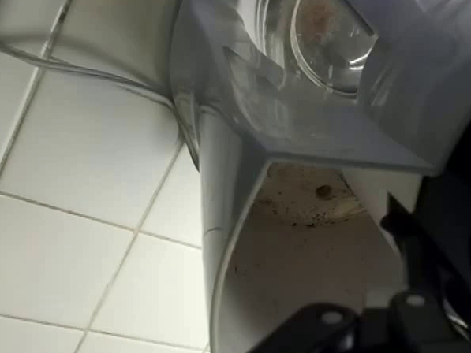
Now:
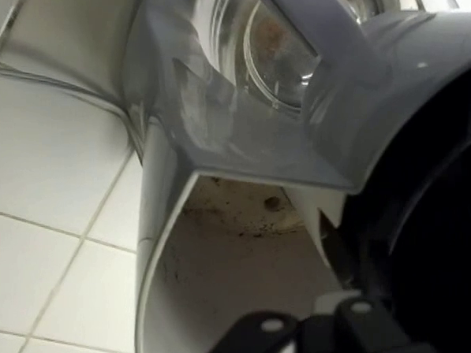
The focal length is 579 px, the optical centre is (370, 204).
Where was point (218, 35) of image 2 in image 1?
[264, 21]
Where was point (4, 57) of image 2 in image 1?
[57, 52]
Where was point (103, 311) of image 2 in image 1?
[157, 304]
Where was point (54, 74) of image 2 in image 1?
[105, 67]
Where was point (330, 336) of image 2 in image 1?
on the gripper
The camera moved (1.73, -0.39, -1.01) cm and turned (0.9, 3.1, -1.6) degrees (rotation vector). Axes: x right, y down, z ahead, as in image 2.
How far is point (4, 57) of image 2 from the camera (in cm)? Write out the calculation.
Same point in image 1: (57, 52)
Lens distortion: small
Without the rotation = (57, 52) rotated by (-0.9, -3.1, 1.6) degrees = (21, 48)
Parallax in x = 21 - 4 = 17 px
Pixels from centre = 21 - 370 = -349 px
Depth = (focal length * move right - pixels from centre * move ahead) / parallax = (579 * 1.73 - (-349) * (-1.01)) / 17 = (1001.67 - 352.49) / 17 = 649.18 / 17 = 38.2 cm
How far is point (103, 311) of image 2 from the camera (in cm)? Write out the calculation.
Same point in image 1: (157, 304)
Lens distortion: small
Without the rotation = (157, 304) rotated by (-0.9, -3.1, 1.6) degrees = (117, 309)
Parallax in x = 117 - 103 = 14 px
Pixels from centre = 117 - 370 = -253 px
Depth = (focal length * move right - pixels from centre * move ahead) / parallax = (579 * 1.73 - (-253) * (-1.01)) / 14 = (1001.67 - 255.53) / 14 = 746.14 / 14 = 53.3 cm
